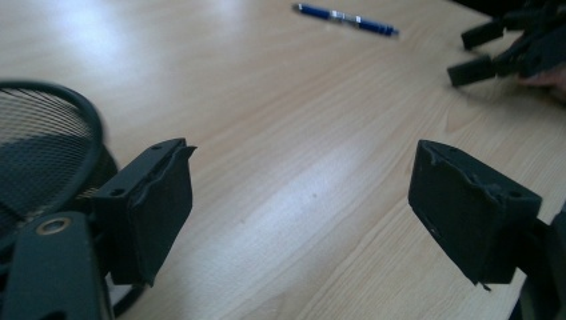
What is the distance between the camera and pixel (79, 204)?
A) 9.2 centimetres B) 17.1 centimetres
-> A
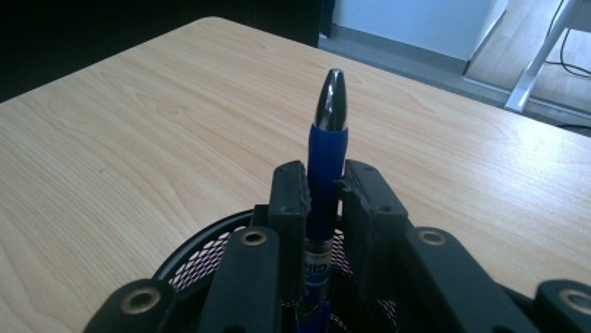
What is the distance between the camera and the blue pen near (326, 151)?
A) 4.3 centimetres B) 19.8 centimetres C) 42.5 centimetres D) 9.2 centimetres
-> D
